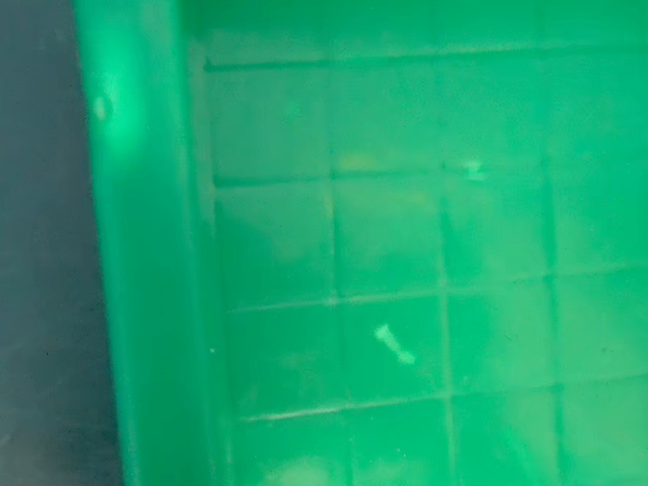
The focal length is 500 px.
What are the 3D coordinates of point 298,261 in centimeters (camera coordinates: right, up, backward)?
(-0.8, -0.5, -13.3)

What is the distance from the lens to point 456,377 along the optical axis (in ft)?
0.47

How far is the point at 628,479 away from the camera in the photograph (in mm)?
162

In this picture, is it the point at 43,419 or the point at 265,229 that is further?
the point at 265,229

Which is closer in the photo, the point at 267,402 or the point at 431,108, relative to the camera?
the point at 267,402

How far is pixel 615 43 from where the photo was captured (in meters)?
0.17

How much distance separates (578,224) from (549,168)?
0.02 m

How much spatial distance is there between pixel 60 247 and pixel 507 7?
136 millimetres

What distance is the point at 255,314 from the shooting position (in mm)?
129

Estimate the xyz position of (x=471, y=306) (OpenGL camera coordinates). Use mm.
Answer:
(38, -17, -146)

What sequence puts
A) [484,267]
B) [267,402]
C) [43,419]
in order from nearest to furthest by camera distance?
[43,419] < [267,402] < [484,267]

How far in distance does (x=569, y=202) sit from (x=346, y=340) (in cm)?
7.4

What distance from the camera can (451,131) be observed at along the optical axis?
0.15 metres

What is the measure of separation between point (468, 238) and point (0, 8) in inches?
5.16

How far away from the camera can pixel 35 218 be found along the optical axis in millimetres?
110

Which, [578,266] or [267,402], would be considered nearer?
[267,402]

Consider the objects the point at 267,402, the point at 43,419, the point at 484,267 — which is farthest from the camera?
the point at 484,267

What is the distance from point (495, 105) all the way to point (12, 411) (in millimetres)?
148

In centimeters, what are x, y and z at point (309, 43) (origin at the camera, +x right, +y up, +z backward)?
(-0.5, 4.9, -14.1)

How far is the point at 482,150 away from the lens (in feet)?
0.50

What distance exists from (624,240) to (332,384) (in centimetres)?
9.3

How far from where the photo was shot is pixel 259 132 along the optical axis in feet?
0.44

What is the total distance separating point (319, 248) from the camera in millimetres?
135
